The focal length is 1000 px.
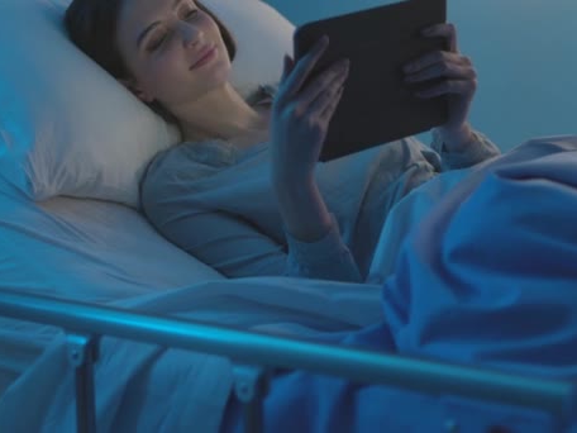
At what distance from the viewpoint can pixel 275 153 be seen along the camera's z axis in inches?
46.8

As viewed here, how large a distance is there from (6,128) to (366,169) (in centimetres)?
50

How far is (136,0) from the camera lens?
1.50 m

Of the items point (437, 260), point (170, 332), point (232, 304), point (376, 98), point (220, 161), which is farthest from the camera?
point (220, 161)

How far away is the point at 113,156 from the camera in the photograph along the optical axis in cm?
140

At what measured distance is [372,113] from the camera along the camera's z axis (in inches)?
49.1

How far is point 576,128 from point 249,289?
1545 mm

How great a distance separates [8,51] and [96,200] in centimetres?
24

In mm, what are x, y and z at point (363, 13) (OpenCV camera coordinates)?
(88, -236, 1168)

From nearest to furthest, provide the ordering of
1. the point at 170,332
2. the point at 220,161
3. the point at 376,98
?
the point at 170,332, the point at 376,98, the point at 220,161

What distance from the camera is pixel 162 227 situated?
1.45 metres

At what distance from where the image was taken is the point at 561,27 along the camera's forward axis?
232 cm

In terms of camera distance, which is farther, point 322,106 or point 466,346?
point 322,106

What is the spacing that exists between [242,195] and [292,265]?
0.64ft

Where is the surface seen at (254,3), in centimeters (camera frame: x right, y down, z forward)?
(-7, -42, 198)

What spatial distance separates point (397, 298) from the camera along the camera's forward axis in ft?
2.88

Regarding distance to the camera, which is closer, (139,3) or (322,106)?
(322,106)

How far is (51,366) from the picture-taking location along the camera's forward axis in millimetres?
955

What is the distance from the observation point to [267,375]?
0.69 m

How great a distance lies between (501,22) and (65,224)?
4.76ft

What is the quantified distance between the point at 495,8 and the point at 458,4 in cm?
10

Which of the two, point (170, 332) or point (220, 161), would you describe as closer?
point (170, 332)

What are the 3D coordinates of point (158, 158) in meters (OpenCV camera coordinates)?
(-0.19, -0.09, 1.50)
